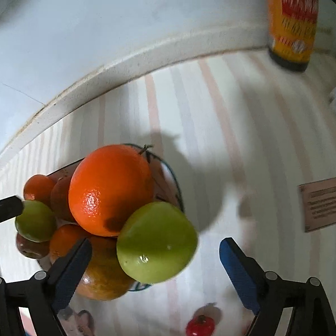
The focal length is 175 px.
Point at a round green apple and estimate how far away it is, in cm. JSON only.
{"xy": [156, 242], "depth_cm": 10.5}
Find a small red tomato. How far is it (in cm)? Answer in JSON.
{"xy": [200, 327], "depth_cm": 13.4}
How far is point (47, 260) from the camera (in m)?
0.225
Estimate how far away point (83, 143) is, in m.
0.255
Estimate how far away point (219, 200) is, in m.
0.168
